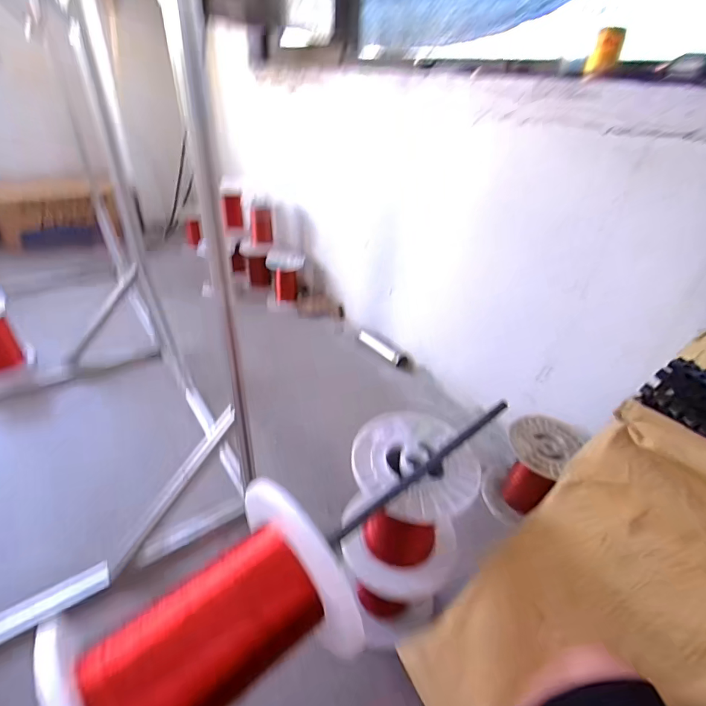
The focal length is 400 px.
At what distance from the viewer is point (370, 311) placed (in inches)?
63.12

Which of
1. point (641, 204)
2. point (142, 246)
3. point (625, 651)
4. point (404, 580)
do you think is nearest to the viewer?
point (625, 651)

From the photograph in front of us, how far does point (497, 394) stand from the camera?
1.22 metres

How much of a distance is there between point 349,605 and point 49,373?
1389 millimetres

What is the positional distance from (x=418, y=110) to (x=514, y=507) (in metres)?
1.13

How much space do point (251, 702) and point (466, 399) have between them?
37.55 inches

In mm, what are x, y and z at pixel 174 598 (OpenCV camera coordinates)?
(-175, 240, 387)

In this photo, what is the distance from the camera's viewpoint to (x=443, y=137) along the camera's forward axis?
44.45 inches

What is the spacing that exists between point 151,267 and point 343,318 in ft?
2.52

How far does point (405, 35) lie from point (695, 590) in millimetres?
1369

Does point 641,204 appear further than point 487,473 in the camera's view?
No

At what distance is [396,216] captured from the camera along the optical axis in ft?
4.48

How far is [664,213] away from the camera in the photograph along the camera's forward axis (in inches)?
29.87

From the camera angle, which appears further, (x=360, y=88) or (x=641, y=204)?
(x=360, y=88)

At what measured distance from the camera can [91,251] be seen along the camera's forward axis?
2311 mm

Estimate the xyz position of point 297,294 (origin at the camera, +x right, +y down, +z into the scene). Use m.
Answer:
(-0.257, -0.270, 1.822)

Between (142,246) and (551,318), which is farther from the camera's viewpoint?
(142,246)

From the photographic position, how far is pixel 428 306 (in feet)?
4.48

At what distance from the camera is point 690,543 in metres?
0.48

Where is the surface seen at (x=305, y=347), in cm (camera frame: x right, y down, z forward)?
(-19.9, -2.4, 166.8)

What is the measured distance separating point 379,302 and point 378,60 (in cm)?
81.7

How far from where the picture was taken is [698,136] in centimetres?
70.9

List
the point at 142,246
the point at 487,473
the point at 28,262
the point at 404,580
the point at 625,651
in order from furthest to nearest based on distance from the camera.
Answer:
the point at 28,262 → the point at 142,246 → the point at 487,473 → the point at 404,580 → the point at 625,651
